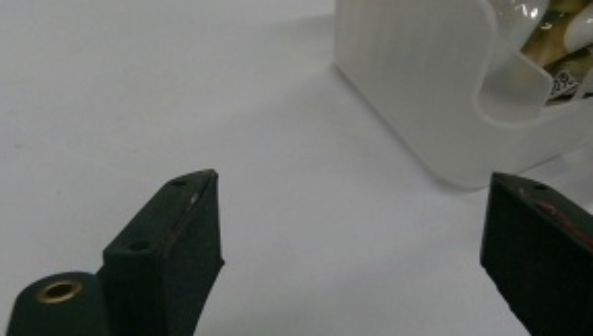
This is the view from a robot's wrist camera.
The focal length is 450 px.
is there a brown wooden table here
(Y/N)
N
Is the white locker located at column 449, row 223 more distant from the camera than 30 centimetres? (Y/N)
no white locker in view
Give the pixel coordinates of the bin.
column 419, row 62
